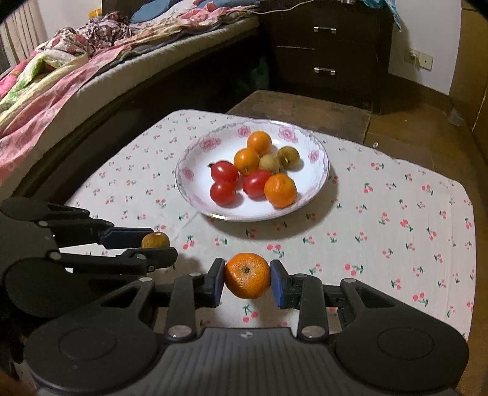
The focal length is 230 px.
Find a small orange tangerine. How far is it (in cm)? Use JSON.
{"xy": [247, 276], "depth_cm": 13.2}
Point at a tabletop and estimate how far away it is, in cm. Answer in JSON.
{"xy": [381, 244], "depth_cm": 20.7}
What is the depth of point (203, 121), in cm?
40.1
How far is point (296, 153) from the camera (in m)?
0.27
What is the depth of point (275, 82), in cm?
96.3
